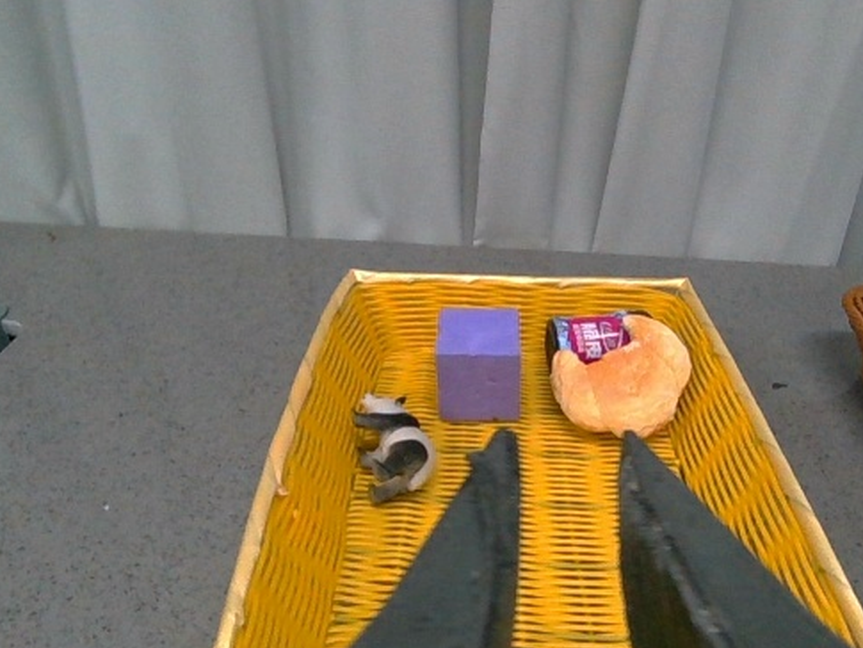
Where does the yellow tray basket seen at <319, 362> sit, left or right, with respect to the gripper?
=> left
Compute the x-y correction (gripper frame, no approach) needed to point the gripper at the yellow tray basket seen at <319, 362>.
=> left 4.8 inches, down 7.4 inches
